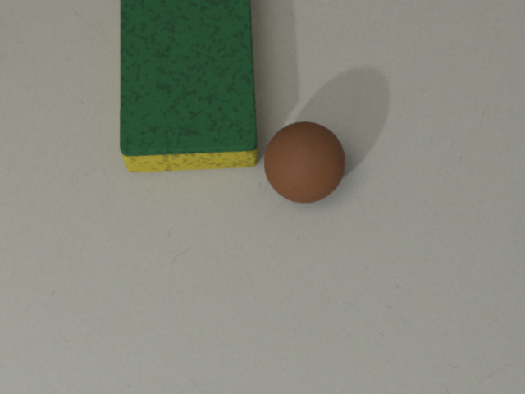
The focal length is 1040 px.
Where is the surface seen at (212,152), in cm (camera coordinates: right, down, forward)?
(-2.5, -2.2, 50.3)

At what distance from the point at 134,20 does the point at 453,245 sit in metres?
0.196

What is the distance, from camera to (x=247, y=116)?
1.657 ft

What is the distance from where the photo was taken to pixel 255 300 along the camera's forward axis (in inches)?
19.71

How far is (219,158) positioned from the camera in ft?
1.673

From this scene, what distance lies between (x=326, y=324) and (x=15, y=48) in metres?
0.221

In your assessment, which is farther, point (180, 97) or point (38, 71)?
point (38, 71)

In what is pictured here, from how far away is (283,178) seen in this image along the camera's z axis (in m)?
0.490

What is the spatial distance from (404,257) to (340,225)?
3.6cm

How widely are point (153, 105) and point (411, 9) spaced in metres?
0.153

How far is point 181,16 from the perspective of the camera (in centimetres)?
52.5

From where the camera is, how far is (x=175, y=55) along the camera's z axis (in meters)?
0.517

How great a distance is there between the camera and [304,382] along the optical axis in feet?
1.595

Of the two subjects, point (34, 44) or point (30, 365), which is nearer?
point (30, 365)

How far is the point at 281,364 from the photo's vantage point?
0.489 m

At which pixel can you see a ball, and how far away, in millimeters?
[304,162], 485 millimeters

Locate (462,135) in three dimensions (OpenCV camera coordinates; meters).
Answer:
(0.103, -0.032, 0.531)

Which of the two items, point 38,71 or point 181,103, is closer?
point 181,103
